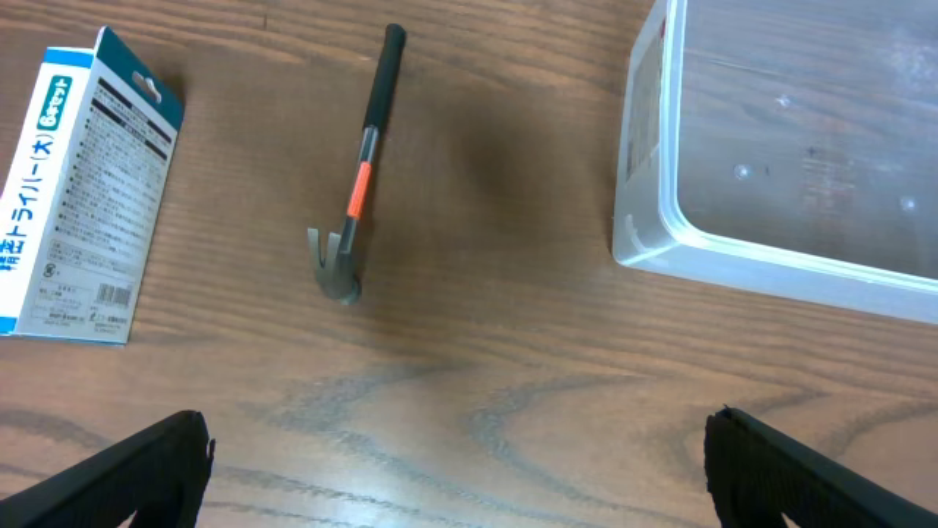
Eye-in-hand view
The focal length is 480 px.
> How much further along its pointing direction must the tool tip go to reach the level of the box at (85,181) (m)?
0.145 metres
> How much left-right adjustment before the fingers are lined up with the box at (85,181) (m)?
Left by 0.182 metres
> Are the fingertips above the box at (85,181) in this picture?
No
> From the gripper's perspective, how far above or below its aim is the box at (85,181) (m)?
Up by 0.010 metres
